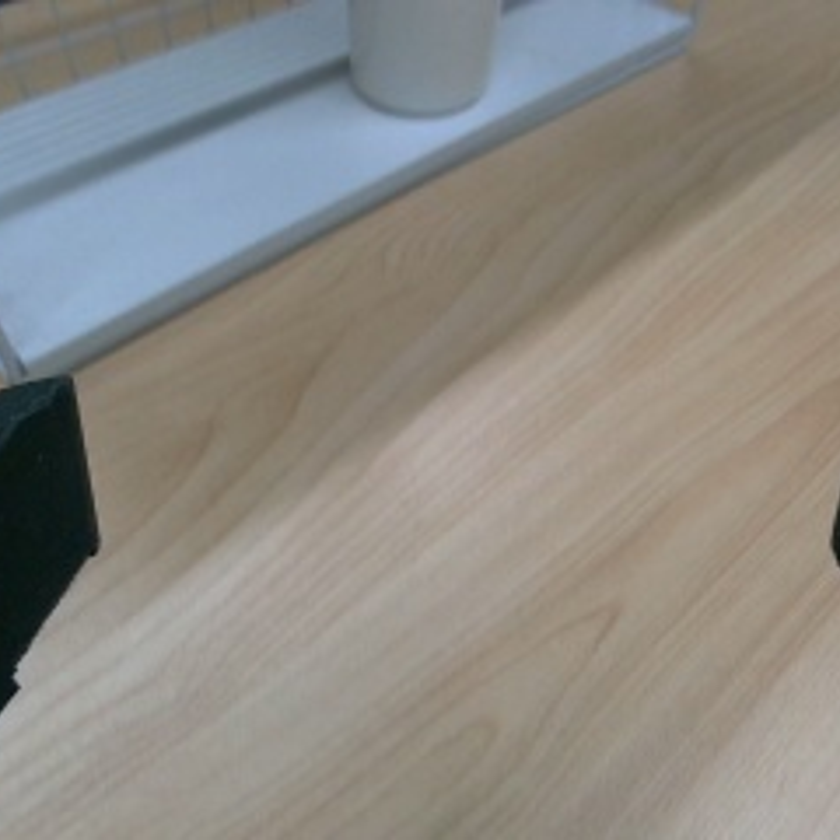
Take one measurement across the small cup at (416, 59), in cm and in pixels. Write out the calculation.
Real size ≈ 6.1 cm
Edge pixels: (351, 59), (491, 59)
Size in the image = 491 - 351 = 140 px
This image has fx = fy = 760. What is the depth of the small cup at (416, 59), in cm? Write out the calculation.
Depth = focal length · real size / size in the image = 760 · 6.1 / 140 = 33.1 cm
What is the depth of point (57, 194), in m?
0.298
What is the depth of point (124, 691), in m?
0.197
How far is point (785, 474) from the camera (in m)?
0.244
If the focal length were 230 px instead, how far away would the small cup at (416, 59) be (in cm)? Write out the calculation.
Depth = focal length · real size / size in the image = 230 · 6.1 / 140 = 10.0 cm
